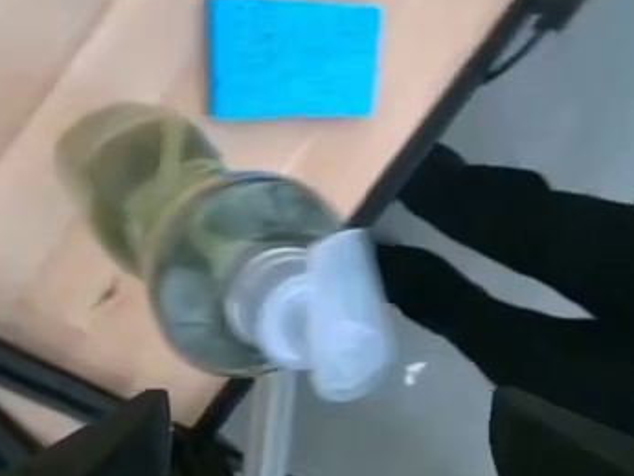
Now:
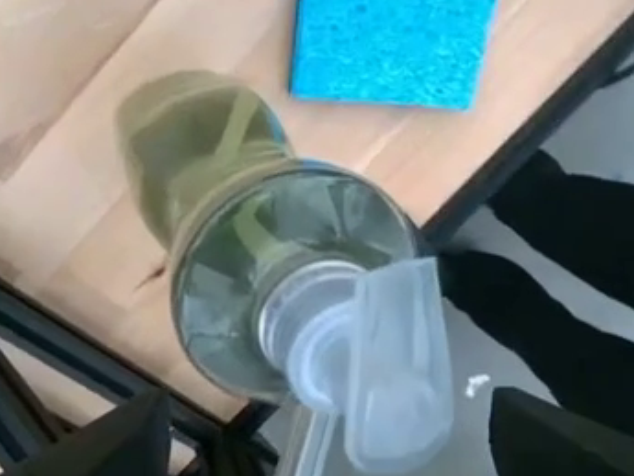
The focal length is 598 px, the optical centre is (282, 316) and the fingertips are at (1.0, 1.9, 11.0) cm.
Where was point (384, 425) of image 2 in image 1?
[340, 362]
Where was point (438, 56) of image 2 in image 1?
[339, 71]
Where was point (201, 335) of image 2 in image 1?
[182, 324]
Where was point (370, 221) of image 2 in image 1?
[304, 213]
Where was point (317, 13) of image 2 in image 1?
[229, 44]
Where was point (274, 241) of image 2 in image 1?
[231, 240]
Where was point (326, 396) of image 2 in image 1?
[293, 354]
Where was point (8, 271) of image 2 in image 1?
out of view
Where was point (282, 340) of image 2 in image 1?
[251, 316]
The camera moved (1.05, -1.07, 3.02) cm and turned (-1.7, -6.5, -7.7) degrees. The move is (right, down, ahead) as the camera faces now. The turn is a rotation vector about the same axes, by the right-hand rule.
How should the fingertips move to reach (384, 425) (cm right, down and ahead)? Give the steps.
Same point in image 1: (340, 362)
Lens distortion: small
Corrected for the turn = (340, 362) rotated by (1.7, 6.5, 7.7) degrees = (403, 357)
Shift in y = 357 - 425 = -68 px
Pixels from centre = 357 - 316 = 41 px
Depth = (focal length × move down - pixels from centre × move ahead) / shift = (598 × (-1.07) - 41 × 3.02) / (-68) = (-639.86 - 123.82) / (-68) = -763.68 / (-68) = 11.2 cm
Right of the camera = (x - centre x) × depth / focal length = (384 - 282) × 11.2 / 598 = 1.9 cm
Down from the camera = (y - centre y) × depth / focal length = (425 - 316) × 11.2 / 598 = 2.0 cm
From the fingertips = (right, down, depth) - fingertips = (1.9, 2.0, 11.2) - (1.0, 1.9, 11.0) = (0.9, 0.1, 0.2) cm
Between the fingers? yes
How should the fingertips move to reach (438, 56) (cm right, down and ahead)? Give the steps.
Same point in image 1: (339, 71)
Lens distortion: small
Corrected for the turn = (339, 71) rotated by (1.7, 6.5, 7.7) degrees = (444, 60)
Shift in x = 444 - 438 = 6 px, too small to triangulate
Depth ≈ 31.5 cm
Right of the camera ≈ 8.3 cm
Down from the camera ≈ -13.9 cm
From the fingertips = (right, down, depth) - fingertips = (8.3, -13.9, 31.5) - (1.0, 1.9, 11.0) = (7.3, -15.8, 20.5) cm
Between the fingers? no
